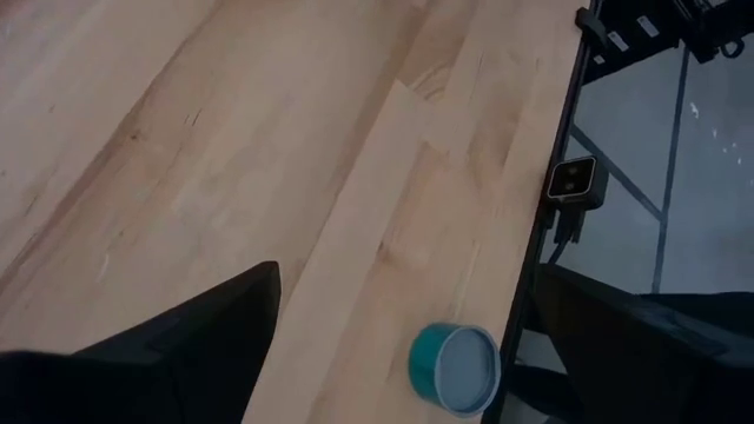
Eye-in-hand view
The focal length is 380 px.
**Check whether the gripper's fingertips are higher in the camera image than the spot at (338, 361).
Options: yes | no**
yes

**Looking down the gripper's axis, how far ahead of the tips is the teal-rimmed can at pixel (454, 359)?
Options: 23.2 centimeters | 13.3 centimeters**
13.3 centimeters

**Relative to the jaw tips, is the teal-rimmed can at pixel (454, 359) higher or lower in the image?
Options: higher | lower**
lower

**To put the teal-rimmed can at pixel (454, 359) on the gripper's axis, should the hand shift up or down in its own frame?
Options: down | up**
down

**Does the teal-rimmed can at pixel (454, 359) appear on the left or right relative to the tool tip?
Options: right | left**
right

